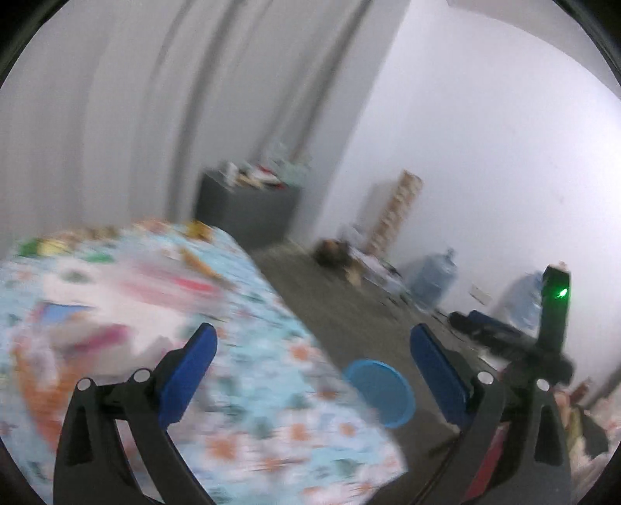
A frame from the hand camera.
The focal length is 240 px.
Prompt: Say how far the flower-print bed cover at (248, 373) is from the spot at pixel (403, 99).
(1) 1.92m
(2) 1.03m
Response: 1

Prompt: does the flower-print bed cover at (248, 373) exceed 0.1m in distance from the camera
(1) Yes
(2) No
Response: 1

Prompt: Please give distance of the spot at pixel (264, 78) from the blue bin at (379, 390).
(1) 1.61m
(2) 3.51m
(3) 1.09m
(4) 2.38m
Response: 1

Prompt: Of the two, the blue bin at (379, 390) and the spot at pixel (218, 101), which is closest to the camera?
(1) the blue bin at (379, 390)
(2) the spot at pixel (218, 101)
Response: 1

Prompt: How far is the spot at pixel (301, 159) from where the picture was taken?
(1) 1.50m
(2) 2.16m
(3) 3.10m
Response: 1

